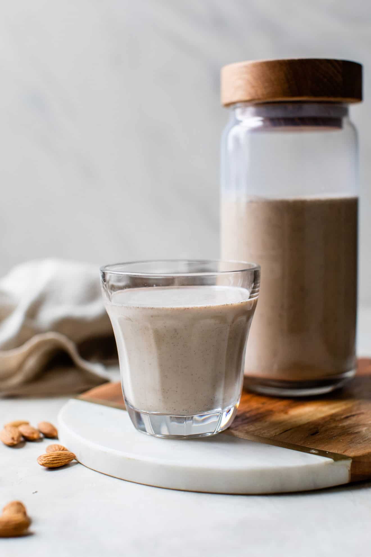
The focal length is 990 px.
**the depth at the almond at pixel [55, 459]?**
0.557 meters

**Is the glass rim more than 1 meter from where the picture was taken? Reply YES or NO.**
NO

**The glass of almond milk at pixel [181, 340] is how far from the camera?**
0.548 meters

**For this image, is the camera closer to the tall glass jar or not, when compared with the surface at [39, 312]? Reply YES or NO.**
YES

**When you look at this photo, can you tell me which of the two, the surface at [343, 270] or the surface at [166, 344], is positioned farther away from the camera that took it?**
The surface at [343, 270]

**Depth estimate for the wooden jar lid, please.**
0.611 meters

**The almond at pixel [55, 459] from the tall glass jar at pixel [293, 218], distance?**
0.212 meters

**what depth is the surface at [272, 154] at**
0.656 meters

